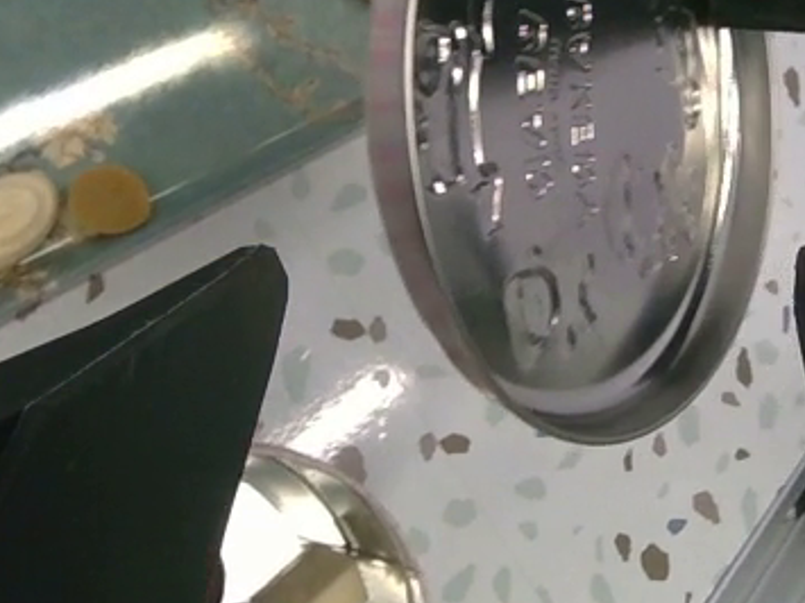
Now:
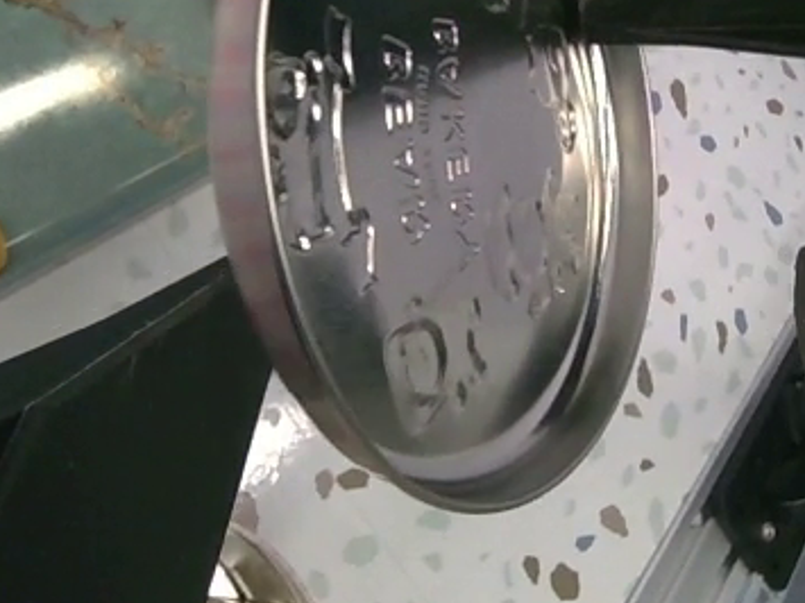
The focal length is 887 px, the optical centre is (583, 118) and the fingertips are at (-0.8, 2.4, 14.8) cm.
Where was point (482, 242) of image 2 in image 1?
[601, 204]
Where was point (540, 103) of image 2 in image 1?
[666, 80]
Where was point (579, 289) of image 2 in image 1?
[691, 257]
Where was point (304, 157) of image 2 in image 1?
[444, 113]
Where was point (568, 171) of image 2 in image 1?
[689, 145]
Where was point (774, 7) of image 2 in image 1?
out of view
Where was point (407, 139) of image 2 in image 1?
[536, 104]
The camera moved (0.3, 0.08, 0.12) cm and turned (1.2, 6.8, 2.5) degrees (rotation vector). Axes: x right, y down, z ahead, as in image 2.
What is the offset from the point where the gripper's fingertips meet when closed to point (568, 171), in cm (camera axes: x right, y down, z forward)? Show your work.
Match in image 1: (689, 145)
Lens distortion: too large to triangulate
Depth by eye ≈ 21.3 cm
Right of the camera = (x - centre x) · depth / focal length = (568 - 583) · 21.3 / 887 = -0.4 cm
Down from the camera = (y - centre y) · depth / focal length = (171 - 118) · 21.3 / 887 = 1.3 cm
Offset = (right, down, depth) - fingertips = (-0.4, 1.3, 21.3) - (-0.8, 2.4, 14.8) = (0.4, -1.1, 6.5) cm
Is that point where the fingertips would close? no
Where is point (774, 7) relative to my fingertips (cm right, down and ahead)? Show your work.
Match in image 1: out of view, so can't triangulate
Depth by eye ≈ 21.0 cm
Right of the camera = (x - centre x) · depth / focal length = (774 - 583) · 21.0 / 887 = 4.5 cm
Down from the camera = (y - centre y) · depth / focal length = (7 - 118) · 21.0 / 887 = -2.6 cm
Offset = (right, down, depth) - fingertips = (4.5, -2.6, 21.0) - (-0.8, 2.4, 14.8) = (5.3, -5.0, 6.2) cm
Is that point where the fingertips would close? no
